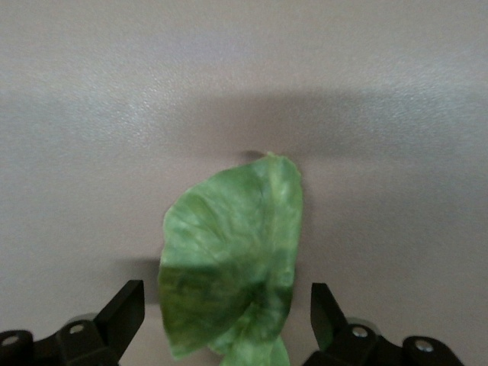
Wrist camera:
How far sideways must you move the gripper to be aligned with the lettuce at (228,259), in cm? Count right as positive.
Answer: 0.2
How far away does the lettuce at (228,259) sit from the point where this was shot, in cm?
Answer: 13.8
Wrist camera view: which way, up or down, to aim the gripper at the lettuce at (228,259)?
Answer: up
